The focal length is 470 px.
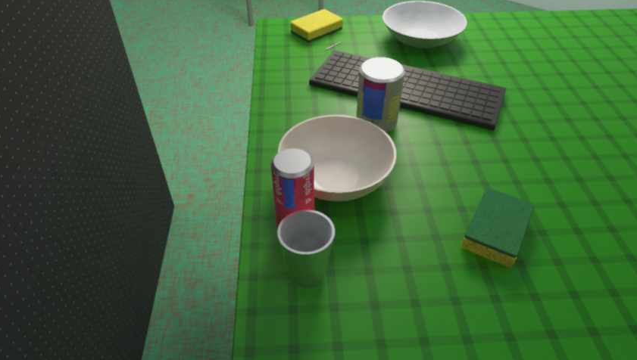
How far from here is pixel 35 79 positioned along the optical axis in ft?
2.533

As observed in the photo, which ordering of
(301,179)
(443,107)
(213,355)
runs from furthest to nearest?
1. (213,355)
2. (443,107)
3. (301,179)

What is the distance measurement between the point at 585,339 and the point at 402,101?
0.486m

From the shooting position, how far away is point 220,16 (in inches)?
103.65

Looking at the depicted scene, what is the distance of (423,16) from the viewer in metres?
1.106

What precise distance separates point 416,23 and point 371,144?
48.4 cm

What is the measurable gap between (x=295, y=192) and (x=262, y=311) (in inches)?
5.98

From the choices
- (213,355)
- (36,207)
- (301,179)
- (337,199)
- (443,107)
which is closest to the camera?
(301,179)

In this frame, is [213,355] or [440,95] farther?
[213,355]

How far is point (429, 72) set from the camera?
93.9 centimetres

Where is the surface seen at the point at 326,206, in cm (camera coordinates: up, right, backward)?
(-3.9, 1.2, -70.3)

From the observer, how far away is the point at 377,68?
2.535 feet

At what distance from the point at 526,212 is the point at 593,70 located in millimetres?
502

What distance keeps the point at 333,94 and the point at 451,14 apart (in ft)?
1.258

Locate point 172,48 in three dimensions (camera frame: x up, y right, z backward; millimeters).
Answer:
(666, -736, -2377)

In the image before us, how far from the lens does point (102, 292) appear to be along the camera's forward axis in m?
0.997

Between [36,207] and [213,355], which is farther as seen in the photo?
[213,355]

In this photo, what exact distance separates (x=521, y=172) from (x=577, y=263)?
0.177m

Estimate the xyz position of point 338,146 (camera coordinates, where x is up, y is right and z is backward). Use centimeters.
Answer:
(5.6, 3.4, -78.1)

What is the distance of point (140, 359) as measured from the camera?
1.209 m

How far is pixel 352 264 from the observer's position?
2.059 ft

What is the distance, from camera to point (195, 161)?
69.49 inches
